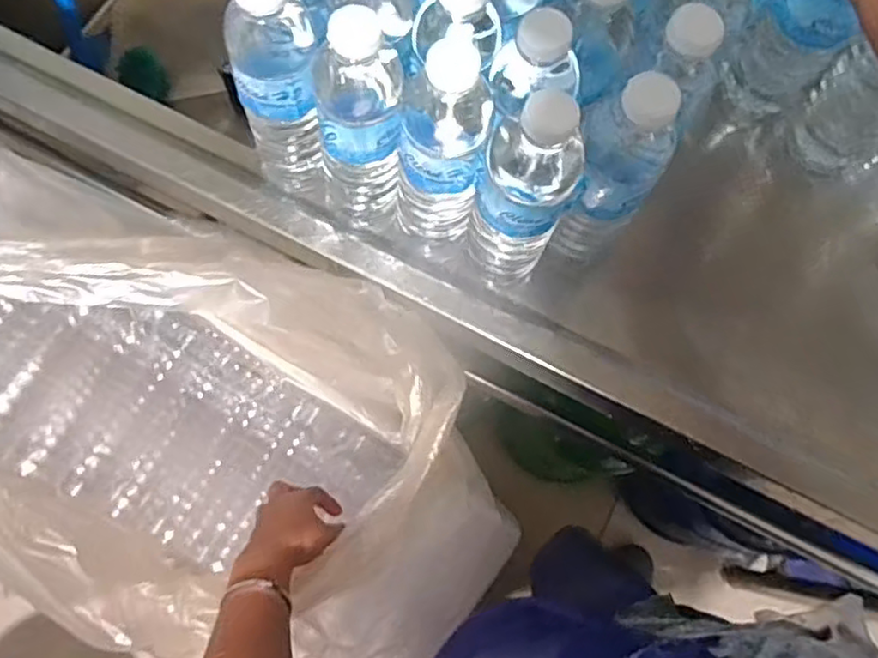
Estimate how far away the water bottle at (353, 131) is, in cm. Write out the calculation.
Opposite edges: (363, 5), (353, 224)
Physical size ~ 15.7 cm
Apparent size = sqrt((363 - 353)**2 + (224 - 5)**2) = 219 px
Focal length ~ 670 px
Depth = focal length * physical size / apparent size = 670 * 15.7 / 219 = 48.0 cm
